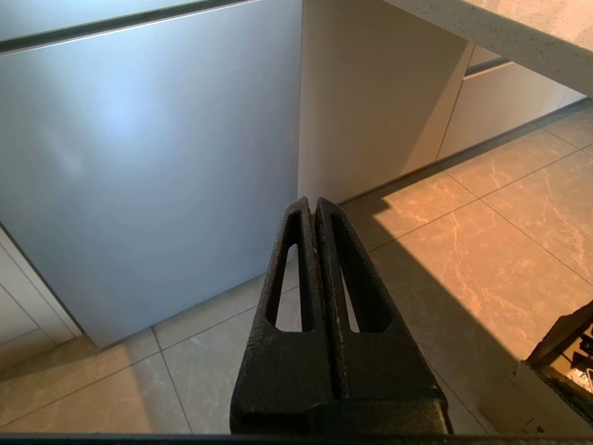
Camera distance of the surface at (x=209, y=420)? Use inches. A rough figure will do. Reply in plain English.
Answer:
The surface at (x=209, y=420) sits 37 inches from the camera.
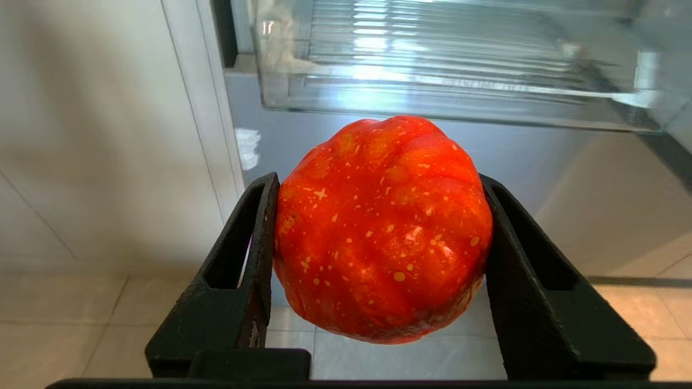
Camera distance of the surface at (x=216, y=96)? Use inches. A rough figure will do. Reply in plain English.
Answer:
The surface at (x=216, y=96) sits 25 inches from the camera.
